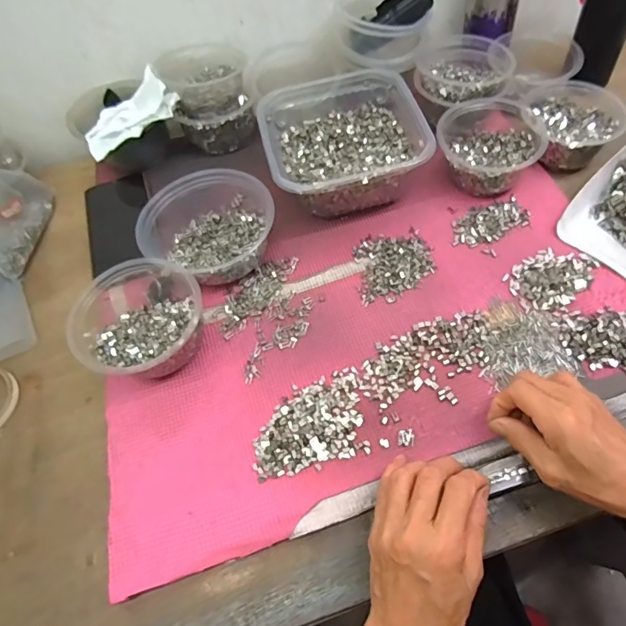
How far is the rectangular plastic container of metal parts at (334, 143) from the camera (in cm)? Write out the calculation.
Edge pixels: (269, 169), (431, 128)
True size ≈ 19.4 cm
Size in the image = √((431 − 269)² + (169 − 128)²) = 167 px
Focal length ≈ 460 px
Depth = focal length × true size ÷ size in the image = 460 × 19.4 ÷ 167 = 53.4 cm
